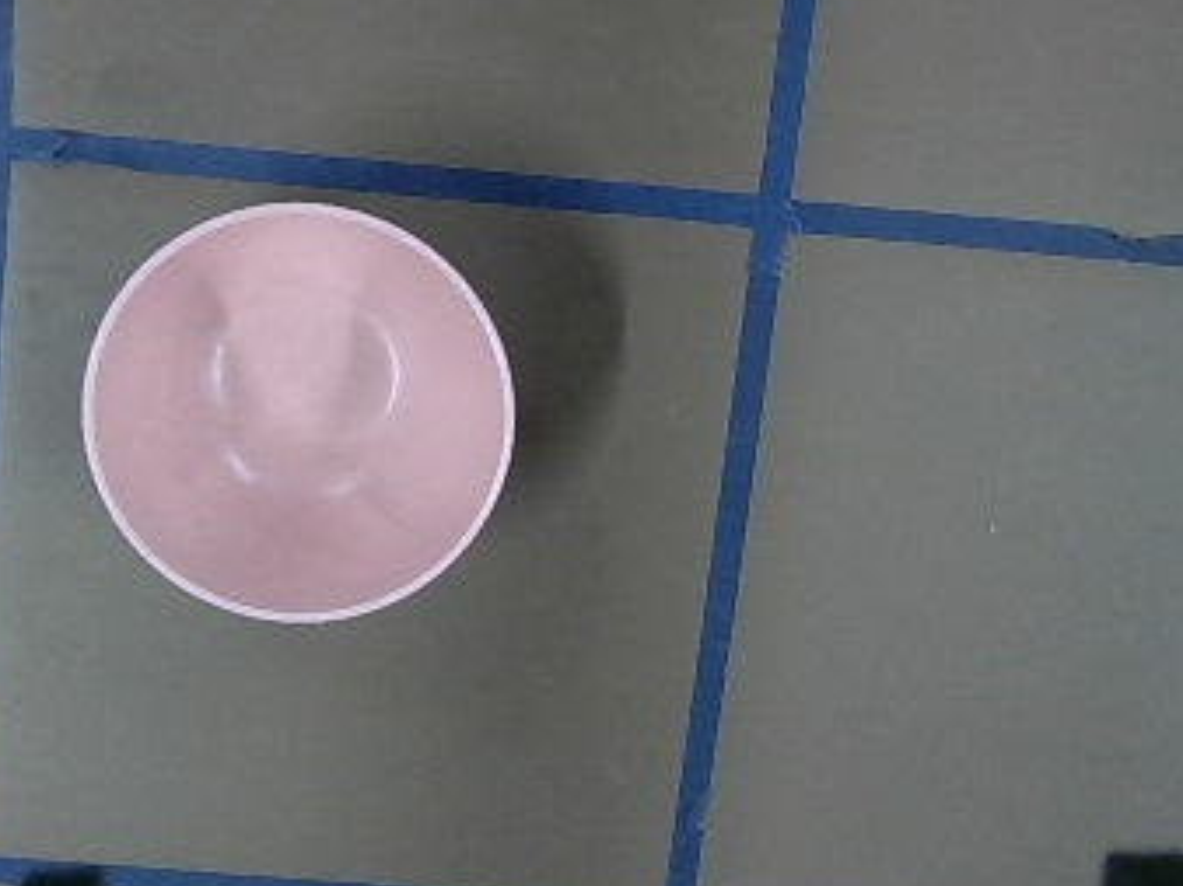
- Find the true width of the small deep pink bowl. Answer in mm. A rough figure will do. Number only.
= 120
- The small deep pink bowl is how far from the camera, in mm? A rough figure will do. Number only.
= 504
